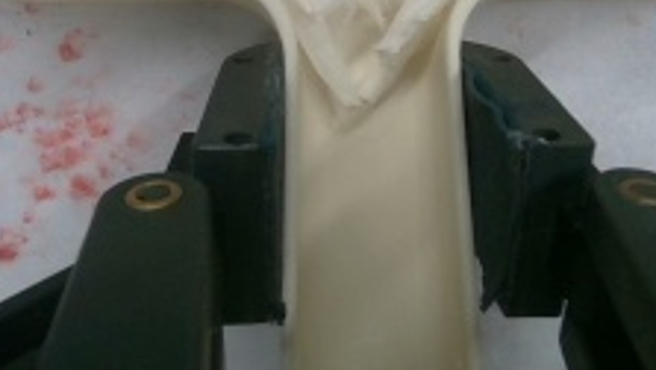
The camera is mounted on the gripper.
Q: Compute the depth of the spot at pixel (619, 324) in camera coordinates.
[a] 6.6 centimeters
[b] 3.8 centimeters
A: [a]
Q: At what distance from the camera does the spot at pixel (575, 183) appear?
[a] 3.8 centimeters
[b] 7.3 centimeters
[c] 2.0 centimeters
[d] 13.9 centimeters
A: [b]
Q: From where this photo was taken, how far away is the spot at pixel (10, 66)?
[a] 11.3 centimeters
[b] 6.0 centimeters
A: [a]
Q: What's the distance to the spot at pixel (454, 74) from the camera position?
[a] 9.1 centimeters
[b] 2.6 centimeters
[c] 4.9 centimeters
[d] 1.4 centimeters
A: [a]
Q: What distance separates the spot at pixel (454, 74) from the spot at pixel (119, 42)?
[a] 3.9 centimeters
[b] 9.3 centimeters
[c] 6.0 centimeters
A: [c]
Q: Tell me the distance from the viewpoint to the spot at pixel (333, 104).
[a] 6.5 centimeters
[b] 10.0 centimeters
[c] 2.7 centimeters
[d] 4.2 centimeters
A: [b]
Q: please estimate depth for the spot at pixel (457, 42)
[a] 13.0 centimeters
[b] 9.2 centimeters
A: [b]
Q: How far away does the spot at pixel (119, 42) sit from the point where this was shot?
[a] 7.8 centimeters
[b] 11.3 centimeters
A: [b]
